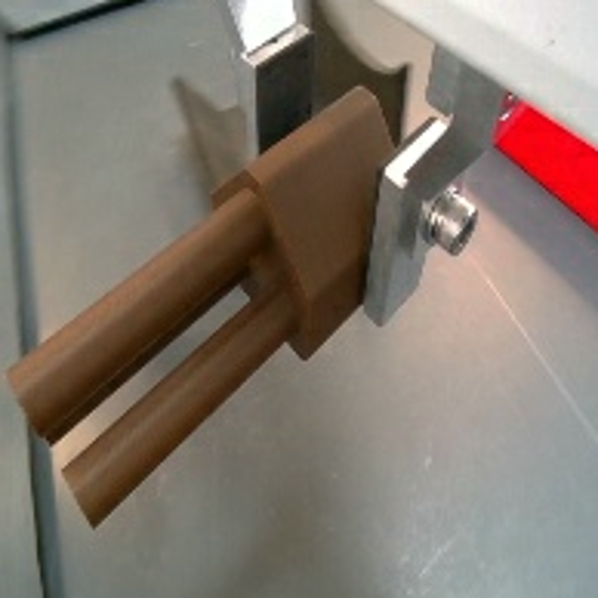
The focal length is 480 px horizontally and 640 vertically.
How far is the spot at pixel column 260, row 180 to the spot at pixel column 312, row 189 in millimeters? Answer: 14
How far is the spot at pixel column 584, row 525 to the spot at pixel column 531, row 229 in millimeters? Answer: 137
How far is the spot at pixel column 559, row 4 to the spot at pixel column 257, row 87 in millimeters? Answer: 84
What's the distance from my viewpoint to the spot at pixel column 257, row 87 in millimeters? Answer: 133
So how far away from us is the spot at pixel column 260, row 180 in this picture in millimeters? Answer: 115
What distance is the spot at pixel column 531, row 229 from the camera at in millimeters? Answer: 292
